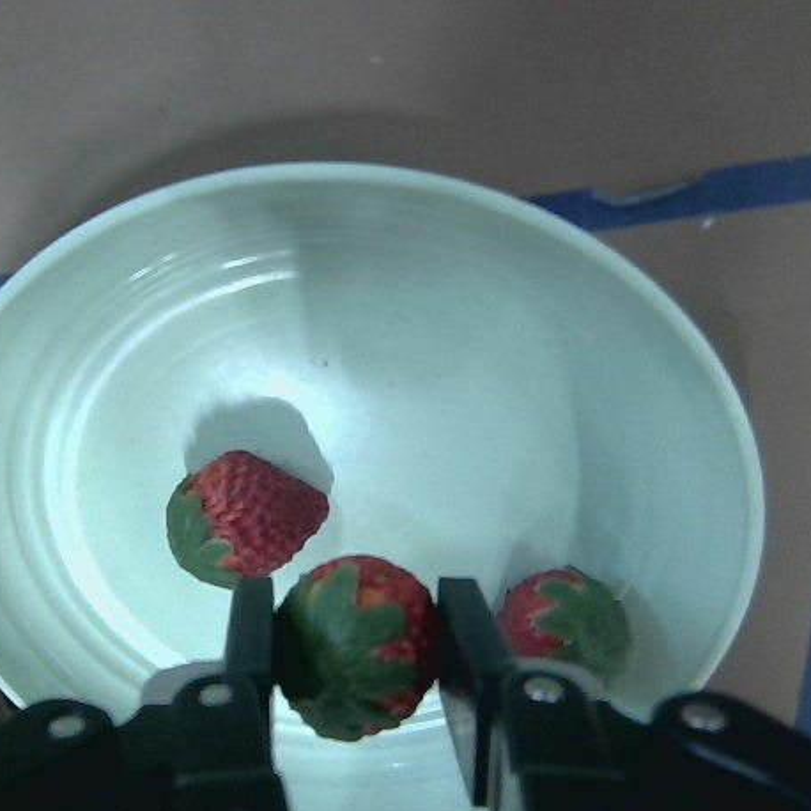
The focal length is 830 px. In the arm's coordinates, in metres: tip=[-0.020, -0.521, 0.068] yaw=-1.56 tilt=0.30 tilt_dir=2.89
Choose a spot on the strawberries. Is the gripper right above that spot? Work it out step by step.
Strawberries: pixel (355, 641)
Spot straight below the gripper: (358, 621)
Offset right in the image ~ 0.000 m
Offset up in the image ~ 0.012 m (as if seen from straight overhead; perspective puts the point's pixel below the landing spot)
Image right, in the arm's axes = (cos(yaw), sin(yaw)) = (cos(-1.56), sin(-1.56)) = (0.011, -1.000)
Image up, in the arm's axes = (-sin(yaw), cos(yaw)) = (1.000, 0.011)
Move = offset right * image right + offset up * image up = 0.000 * (0.011, -1.000) + 0.012 * (1.000, 0.011) = (0.012, 0.000) m
Goal = tip + move = (-0.020, -0.521) + (0.012, 0.000) = (-0.008, -0.521) m
Distance to move = sqrt(0.012**2 + 0.000**2) = 0.012 m
Lined up (within 0.02 m)? 0.012 < 0.02, so yes
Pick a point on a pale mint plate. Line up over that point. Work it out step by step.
Pale mint plate: pixel (427, 353)
Spot straight below the gripper: (358, 621)
Offset right in the image ~ 0.013 m
Offset up in the image ~ 0.034 m
Image right, in the arm's axes = (cos(yaw), sin(yaw)) = (cos(-1.56), sin(-1.56)) = (0.011, -1.000)
Image up, in the arm's axes = (-sin(yaw), cos(yaw)) = (1.000, 0.011)
Move = offset right * image right + offset up * image up = 0.013 * (0.011, -1.000) + 0.034 * (1.000, 0.011) = (0.034, -0.013) m
Goal = tip + move = (-0.020, -0.521) + (0.034, -0.013) = (0.014, -0.534) m
Distance to move = sqrt(0.034**2 + (-0.013)**2) = 0.036 m
Lined up before the move (within 0.02 m)? 0.036 >= 0.02, so no
